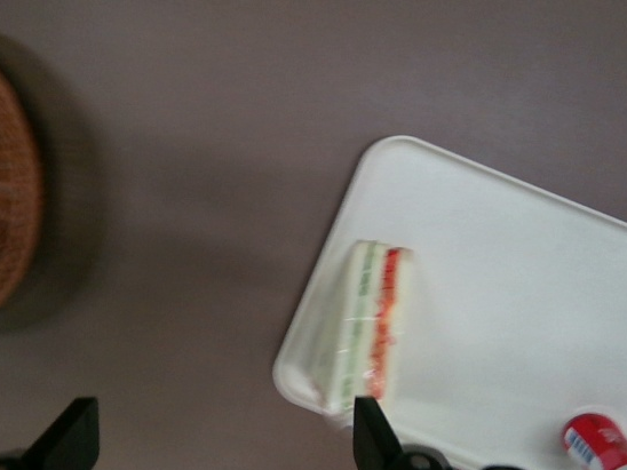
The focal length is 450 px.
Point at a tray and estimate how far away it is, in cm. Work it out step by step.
Position in the image: (528, 321)
Endpoints: (444, 453), (548, 192)
Apparent size = sqrt((548 - 444)**2 + (453 - 192)**2) = 281 px
True size ~ 25.8 cm
Distance from the camera = focal length * true size / apparent size = 450 * 25.8 / 281 = 41.3 cm
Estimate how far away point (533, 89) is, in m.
0.350
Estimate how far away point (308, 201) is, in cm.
38.7
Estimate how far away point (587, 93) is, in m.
0.347
